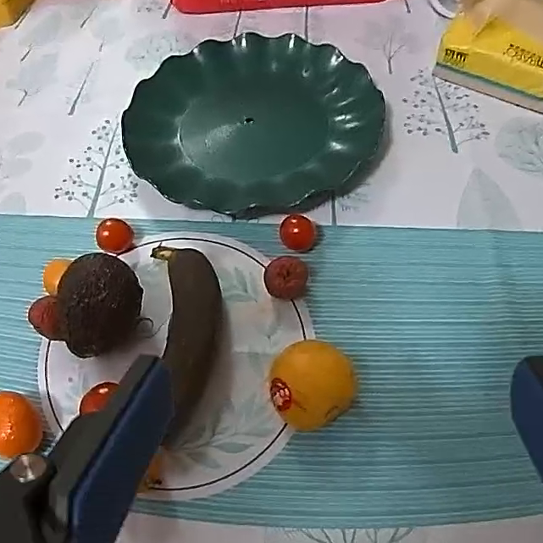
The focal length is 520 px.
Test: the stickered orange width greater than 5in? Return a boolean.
False
